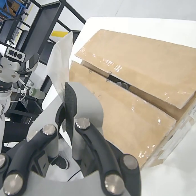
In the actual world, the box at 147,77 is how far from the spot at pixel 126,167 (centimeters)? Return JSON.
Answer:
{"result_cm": 22.5}
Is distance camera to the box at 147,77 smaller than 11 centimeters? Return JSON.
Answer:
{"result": false}
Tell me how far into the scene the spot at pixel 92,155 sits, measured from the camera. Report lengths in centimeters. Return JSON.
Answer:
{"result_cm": 7.5}
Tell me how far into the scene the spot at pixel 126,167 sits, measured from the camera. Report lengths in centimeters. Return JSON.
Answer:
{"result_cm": 7.1}
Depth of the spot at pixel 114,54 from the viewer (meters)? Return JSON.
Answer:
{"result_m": 0.337}
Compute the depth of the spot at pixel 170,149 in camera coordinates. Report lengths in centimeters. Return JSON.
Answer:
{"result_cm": 34.7}
